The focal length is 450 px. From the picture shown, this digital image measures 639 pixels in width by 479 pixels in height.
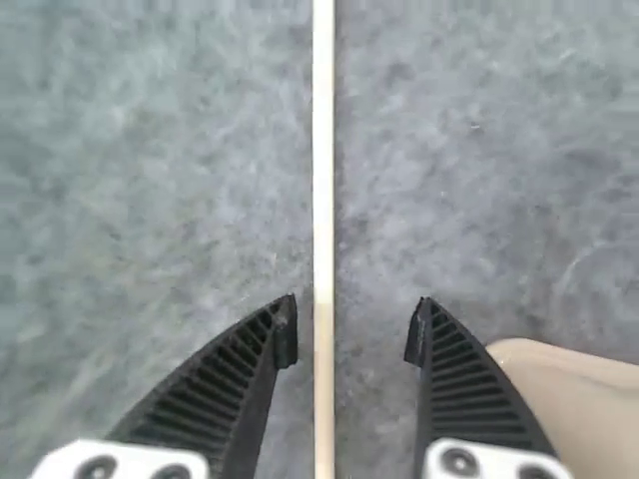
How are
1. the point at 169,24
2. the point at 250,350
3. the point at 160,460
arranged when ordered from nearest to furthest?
the point at 160,460
the point at 250,350
the point at 169,24

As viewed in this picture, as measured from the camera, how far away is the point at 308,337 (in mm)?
136

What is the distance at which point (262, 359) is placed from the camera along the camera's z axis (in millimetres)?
106

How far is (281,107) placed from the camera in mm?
137

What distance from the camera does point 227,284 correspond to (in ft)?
0.438

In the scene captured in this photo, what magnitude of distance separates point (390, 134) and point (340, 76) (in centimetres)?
2.3

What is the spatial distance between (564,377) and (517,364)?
1.3 cm

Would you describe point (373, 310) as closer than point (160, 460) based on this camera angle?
No

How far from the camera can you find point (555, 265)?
0.144m

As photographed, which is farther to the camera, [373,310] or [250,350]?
[373,310]

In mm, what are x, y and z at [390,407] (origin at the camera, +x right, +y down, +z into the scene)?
(19, 51, 138)

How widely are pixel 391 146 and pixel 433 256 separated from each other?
37 mm

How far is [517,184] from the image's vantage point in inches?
5.67

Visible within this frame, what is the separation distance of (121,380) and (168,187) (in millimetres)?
57

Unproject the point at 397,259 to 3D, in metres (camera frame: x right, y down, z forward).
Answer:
(0.021, 0.006, 0.139)

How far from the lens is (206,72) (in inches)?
5.29

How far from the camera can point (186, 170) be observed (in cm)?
13.3
